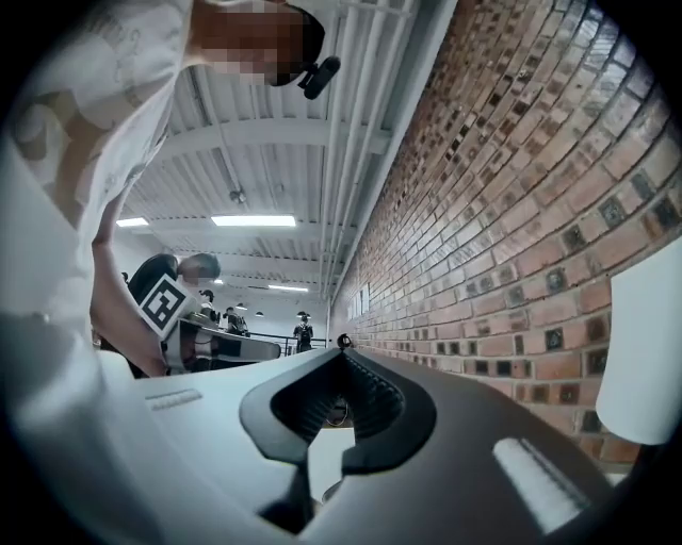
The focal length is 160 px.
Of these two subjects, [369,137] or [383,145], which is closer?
[369,137]

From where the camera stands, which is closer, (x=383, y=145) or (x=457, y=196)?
(x=457, y=196)

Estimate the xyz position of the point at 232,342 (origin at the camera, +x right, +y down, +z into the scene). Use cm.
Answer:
(-13.0, 8.5, 15.8)

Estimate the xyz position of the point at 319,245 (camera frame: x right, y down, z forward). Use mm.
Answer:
(-547, -557, 3569)

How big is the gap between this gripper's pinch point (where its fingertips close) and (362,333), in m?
1.687

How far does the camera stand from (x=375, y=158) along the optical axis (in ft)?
5.113

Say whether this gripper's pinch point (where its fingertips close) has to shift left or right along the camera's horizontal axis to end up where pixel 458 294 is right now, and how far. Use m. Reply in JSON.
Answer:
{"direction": "right", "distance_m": 0.412}

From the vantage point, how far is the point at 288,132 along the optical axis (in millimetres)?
1110

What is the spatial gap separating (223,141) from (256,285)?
12.578 feet

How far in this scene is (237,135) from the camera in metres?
1.046

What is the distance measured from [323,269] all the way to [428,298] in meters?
3.515

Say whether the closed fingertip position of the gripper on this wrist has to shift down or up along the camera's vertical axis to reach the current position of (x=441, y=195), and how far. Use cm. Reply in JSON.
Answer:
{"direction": "up", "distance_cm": 37.7}

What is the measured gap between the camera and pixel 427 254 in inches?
27.40

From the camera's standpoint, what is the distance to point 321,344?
4.277 metres

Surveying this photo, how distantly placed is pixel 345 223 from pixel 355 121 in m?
1.298

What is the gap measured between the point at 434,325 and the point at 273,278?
4.438m

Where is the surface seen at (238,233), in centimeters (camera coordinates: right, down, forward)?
(-198.2, -68.6, 267.6)

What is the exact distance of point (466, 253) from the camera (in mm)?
470

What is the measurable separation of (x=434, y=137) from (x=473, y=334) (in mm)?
886

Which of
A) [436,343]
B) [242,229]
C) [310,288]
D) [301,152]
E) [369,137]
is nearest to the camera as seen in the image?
[436,343]

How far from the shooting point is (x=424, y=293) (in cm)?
69.6

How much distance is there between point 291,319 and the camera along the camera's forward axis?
168.48 inches

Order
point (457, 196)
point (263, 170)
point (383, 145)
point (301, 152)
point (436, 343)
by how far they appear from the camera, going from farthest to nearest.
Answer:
point (263, 170) → point (301, 152) → point (383, 145) → point (436, 343) → point (457, 196)

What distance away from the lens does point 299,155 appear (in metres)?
1.652

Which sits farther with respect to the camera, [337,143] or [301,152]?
[301,152]

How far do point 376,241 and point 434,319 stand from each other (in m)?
1.001

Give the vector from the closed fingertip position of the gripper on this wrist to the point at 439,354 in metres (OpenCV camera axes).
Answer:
(0.385, 0.282, 0.428)
